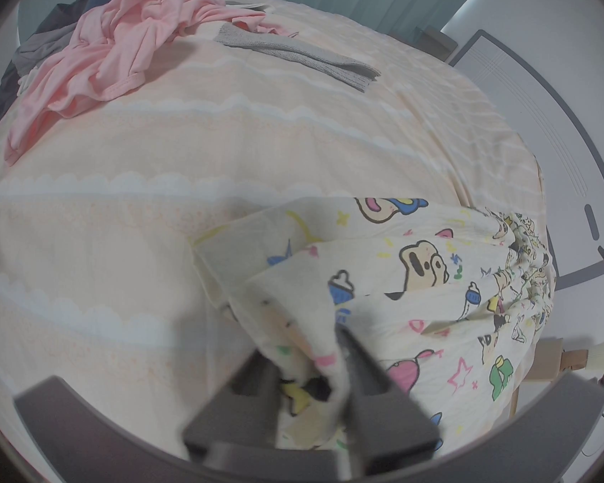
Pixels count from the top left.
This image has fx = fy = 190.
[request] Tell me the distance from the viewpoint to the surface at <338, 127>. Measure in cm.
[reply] 14.2
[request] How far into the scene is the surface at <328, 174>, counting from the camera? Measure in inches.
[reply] 4.7
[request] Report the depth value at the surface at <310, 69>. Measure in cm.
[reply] 17.1
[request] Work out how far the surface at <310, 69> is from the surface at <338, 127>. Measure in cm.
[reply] 11.5
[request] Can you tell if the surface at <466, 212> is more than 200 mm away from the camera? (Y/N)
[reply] N
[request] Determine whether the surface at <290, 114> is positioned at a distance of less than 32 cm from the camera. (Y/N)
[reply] Y
